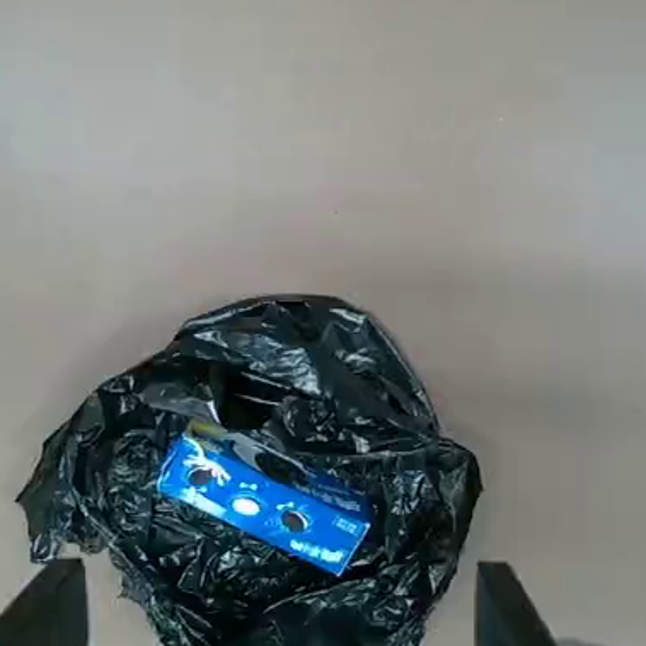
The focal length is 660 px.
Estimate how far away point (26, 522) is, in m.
0.612
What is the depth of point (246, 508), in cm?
55.1
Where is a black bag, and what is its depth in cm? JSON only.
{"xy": [300, 374], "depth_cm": 48.8}
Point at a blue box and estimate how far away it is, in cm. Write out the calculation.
Pixel: (311, 517)
Opposite edges: (169, 448), (362, 539)
Size in pixels = sqrt((362 - 169)^2 + (539 - 448)^2) = 213 px
Real size: about 17.8 cm
Depth = focal length * real size / size in pixels = 660 * 17.8 / 213 = 55.2 cm
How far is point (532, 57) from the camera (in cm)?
53.3
